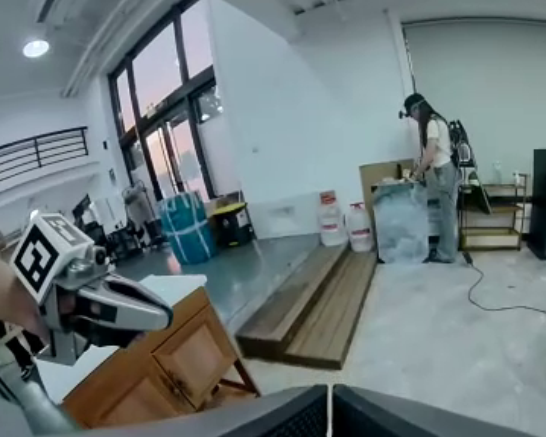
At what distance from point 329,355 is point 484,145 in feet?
8.946

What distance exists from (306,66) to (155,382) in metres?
3.243

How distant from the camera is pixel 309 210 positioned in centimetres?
297.3

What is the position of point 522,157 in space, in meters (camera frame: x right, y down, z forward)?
(2.643, -0.902, 1.694)

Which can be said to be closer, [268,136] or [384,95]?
[384,95]

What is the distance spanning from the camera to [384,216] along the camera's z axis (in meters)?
2.061

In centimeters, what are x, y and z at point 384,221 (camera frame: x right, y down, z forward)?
(105.5, -0.6, 207.0)

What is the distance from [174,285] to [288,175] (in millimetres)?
2479

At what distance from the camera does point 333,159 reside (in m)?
2.778

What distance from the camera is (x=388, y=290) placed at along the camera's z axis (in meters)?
1.674

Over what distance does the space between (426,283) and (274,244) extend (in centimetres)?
189.2

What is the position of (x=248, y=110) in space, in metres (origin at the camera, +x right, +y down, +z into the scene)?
(-0.364, -1.479, 3.244)

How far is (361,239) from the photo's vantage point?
239.0 centimetres

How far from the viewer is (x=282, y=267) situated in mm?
2165

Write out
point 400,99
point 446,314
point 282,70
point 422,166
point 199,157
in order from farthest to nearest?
point 199,157 → point 282,70 → point 400,99 → point 422,166 → point 446,314

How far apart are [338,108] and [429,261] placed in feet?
6.569

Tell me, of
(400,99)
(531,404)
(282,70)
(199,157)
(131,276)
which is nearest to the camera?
(531,404)

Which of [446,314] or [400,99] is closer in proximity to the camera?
[446,314]

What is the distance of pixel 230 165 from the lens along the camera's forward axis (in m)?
4.130

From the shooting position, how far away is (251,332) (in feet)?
4.416

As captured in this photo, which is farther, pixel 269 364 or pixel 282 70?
pixel 282 70

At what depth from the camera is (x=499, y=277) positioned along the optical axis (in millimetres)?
1284

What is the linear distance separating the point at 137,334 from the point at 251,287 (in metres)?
1.708
